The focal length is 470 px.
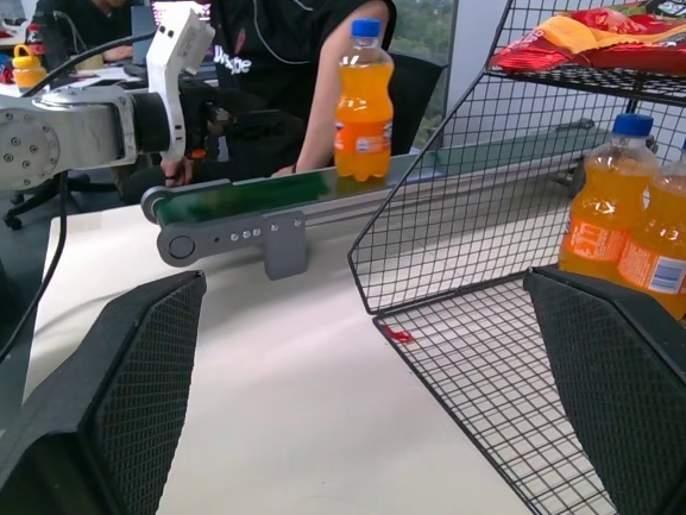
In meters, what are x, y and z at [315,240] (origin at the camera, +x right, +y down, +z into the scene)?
(-0.031, -0.019, 0.534)

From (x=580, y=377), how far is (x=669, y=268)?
37.3 cm

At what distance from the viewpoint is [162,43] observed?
35.2 cm

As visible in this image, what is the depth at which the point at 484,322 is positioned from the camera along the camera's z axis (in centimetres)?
41.9

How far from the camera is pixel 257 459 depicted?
29.1 cm

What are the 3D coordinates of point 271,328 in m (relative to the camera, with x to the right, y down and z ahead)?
(-0.062, 0.062, 0.407)

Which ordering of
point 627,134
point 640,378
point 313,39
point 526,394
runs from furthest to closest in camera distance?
point 313,39 → point 627,134 → point 526,394 → point 640,378

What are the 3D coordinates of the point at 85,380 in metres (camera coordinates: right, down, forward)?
(-0.034, 0.016, 0.059)

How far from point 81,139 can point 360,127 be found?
0.899ft

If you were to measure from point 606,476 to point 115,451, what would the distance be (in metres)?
0.075

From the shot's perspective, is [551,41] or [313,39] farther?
[313,39]

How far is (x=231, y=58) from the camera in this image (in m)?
0.943

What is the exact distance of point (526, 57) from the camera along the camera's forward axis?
29.5cm

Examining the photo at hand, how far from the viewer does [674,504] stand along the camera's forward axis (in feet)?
0.213

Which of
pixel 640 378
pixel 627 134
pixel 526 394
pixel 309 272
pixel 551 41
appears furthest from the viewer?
pixel 309 272

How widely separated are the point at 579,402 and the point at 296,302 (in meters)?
0.369

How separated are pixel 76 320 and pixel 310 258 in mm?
234

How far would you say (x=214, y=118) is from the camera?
1.283ft

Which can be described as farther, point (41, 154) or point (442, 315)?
point (442, 315)

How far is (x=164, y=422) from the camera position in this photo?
0.074 metres

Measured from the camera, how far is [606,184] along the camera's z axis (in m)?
0.421

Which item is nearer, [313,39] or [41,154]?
[41,154]

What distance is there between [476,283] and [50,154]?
1.253ft
